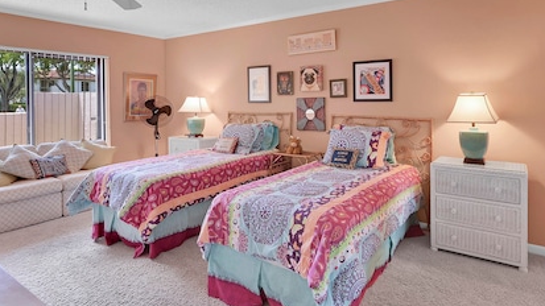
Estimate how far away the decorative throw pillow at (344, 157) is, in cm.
353.0
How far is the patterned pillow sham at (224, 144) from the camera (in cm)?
448.4
